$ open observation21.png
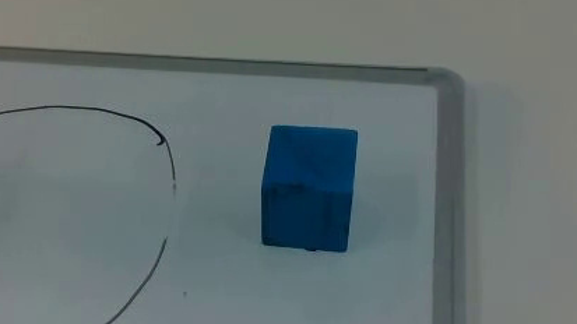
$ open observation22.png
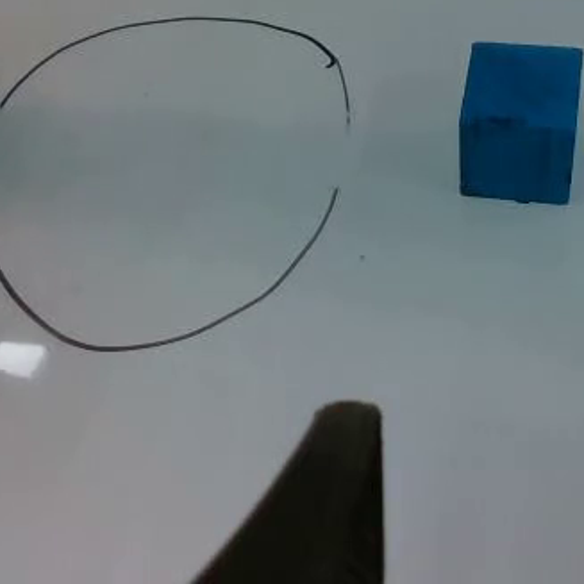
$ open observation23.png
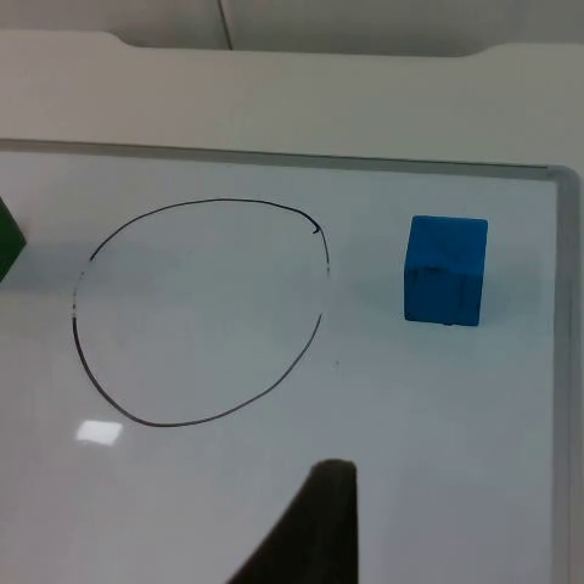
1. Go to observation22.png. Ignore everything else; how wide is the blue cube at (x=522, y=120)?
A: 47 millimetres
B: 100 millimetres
A
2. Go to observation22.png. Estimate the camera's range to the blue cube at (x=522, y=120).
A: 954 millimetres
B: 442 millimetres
B
